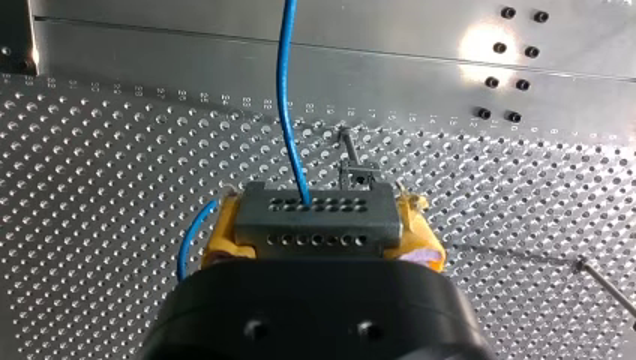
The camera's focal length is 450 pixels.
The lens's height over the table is 42.8 centimeters.
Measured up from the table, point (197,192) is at 0.0 centimeters.
